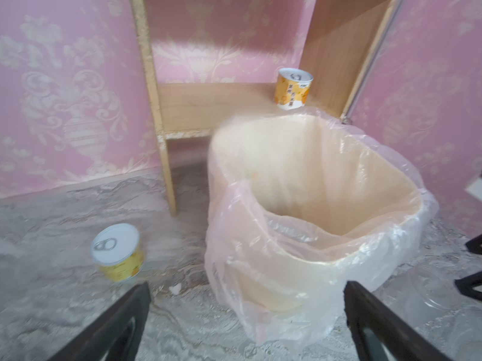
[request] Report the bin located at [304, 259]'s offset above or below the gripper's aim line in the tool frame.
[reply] 3.2 cm down.
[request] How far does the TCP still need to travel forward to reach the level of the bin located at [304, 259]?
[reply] Approx. 4.7 cm.
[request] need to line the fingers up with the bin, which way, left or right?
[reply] Right.
